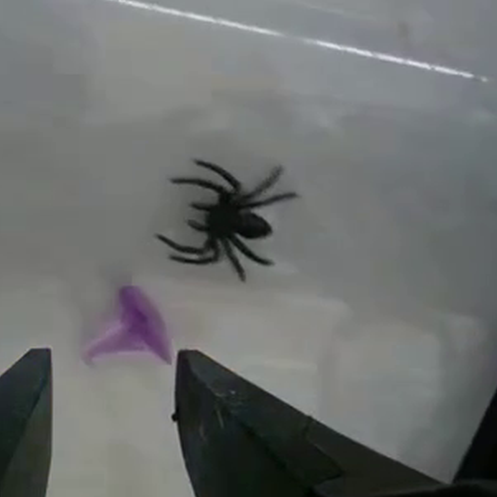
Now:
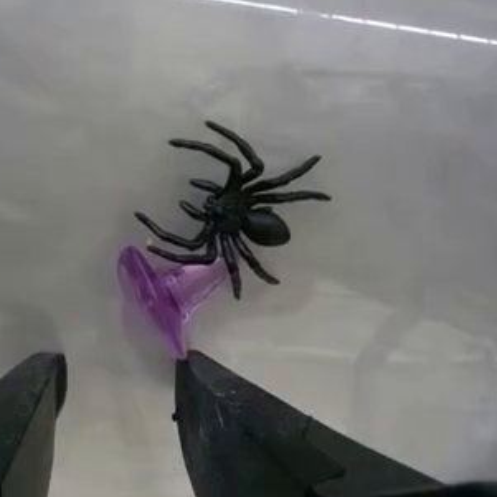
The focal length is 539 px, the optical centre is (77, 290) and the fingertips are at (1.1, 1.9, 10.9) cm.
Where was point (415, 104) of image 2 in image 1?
[382, 130]
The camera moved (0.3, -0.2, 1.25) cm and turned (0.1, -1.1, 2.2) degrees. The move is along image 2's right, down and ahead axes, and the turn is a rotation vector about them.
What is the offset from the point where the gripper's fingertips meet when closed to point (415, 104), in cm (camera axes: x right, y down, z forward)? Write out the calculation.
Same point in image 1: (382, 130)
Lens distortion: small
With the camera's turn undone = (382, 130) rotated by (-0.1, 1.1, -2.2) degrees = (389, 117)
Shift in x = 389 − 415 = -26 px
Pixels from centre = 389 − 77 = 312 px
Depth = (focal length × move right − pixels from centre × move ahead) ÷ shift = (539 × 0.3 − 312 × 1.25) ÷ (-26) = (161.7 − 390) ÷ (-26) = -228.3 ÷ (-26) = 8.8 cm
Right of the camera = (x − centre x) × depth ÷ focal length = (415 − 77) × 8.8 ÷ 539 = 5.5 cm
Down from the camera = (y − centre y) × depth ÷ focal length = (104 − 290) × 8.8 ÷ 539 = -3.0 cm
Offset = (right, down, depth) − fingertips = (5.5, -3.0, 8.8) − (1.1, 1.9, 10.9) = (4.4, -4.9, -2.1) cm
If I closed now, would that point be between the fingertips? no
